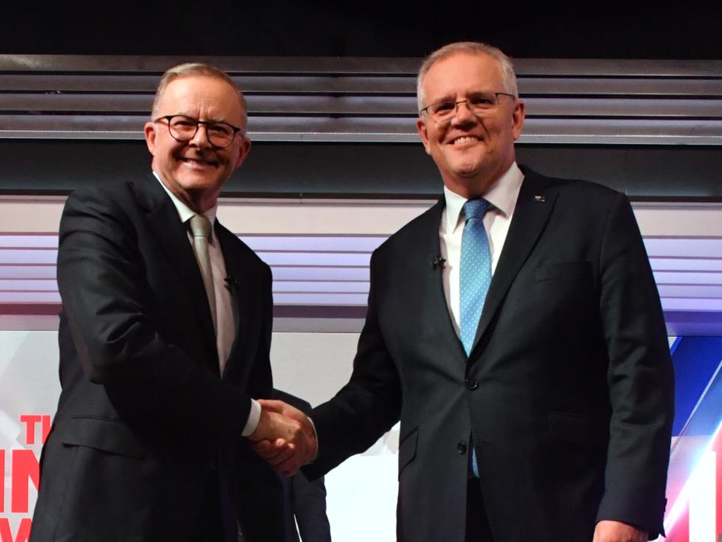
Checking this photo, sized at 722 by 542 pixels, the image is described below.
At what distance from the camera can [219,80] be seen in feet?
9.05

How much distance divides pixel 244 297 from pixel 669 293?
6.23 meters

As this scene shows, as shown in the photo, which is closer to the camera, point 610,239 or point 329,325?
point 610,239

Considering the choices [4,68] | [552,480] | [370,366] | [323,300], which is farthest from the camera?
[323,300]

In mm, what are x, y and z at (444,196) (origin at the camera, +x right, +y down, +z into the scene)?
(208, -183, 2784)

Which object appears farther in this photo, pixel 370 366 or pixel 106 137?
pixel 106 137

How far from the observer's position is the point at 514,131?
8.96 ft

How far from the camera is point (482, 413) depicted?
243 centimetres

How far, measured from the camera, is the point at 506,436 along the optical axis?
2404 millimetres

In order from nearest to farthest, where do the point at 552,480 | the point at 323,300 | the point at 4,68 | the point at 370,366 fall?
1. the point at 552,480
2. the point at 370,366
3. the point at 4,68
4. the point at 323,300

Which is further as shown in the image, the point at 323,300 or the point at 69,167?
the point at 323,300

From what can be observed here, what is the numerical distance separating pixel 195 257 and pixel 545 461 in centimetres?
92

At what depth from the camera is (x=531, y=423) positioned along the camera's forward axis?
240 cm

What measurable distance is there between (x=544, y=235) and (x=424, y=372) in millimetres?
415

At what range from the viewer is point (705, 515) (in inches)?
353

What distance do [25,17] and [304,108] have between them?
181 cm

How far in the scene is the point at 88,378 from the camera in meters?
2.43

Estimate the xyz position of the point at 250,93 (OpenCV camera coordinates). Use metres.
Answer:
(-0.68, -1.10, 6.94)

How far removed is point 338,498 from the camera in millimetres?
8561

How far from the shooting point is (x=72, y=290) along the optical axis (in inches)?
98.3

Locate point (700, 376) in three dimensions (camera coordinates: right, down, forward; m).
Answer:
(2.76, 0.85, 9.17)

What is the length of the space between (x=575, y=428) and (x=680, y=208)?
4859 millimetres

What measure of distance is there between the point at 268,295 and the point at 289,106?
4.22 m
